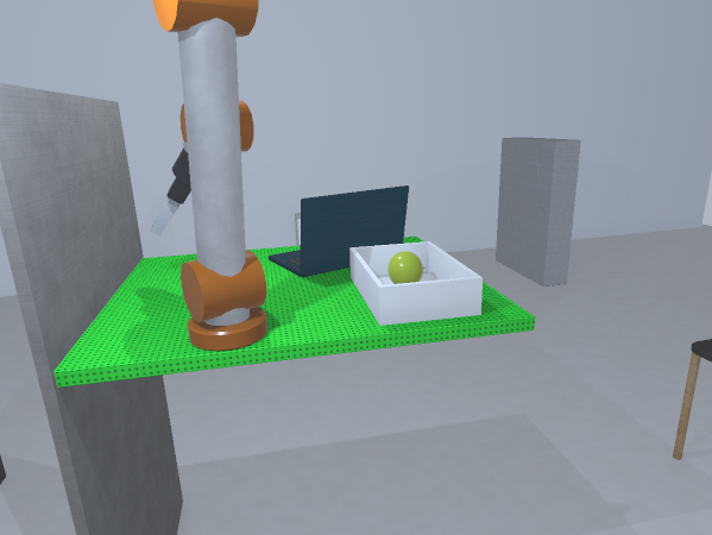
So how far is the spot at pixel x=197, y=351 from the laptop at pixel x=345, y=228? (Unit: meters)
0.52
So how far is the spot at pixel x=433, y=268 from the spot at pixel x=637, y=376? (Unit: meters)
1.80
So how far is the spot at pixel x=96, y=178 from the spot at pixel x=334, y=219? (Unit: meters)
0.54
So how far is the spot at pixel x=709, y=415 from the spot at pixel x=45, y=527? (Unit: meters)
2.56
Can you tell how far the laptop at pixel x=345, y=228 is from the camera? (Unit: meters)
1.22
